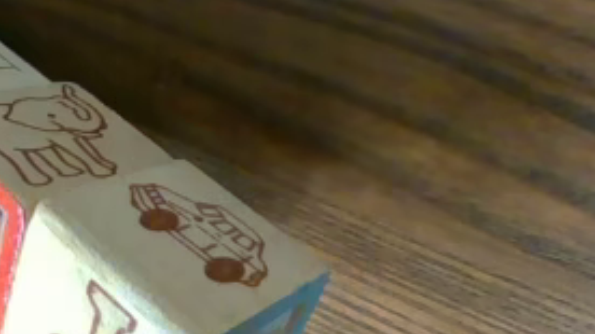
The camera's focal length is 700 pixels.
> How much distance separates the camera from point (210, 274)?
9.1cm
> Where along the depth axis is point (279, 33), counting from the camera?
11.8cm
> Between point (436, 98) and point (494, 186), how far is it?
1.6cm
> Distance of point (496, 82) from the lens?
10.6cm
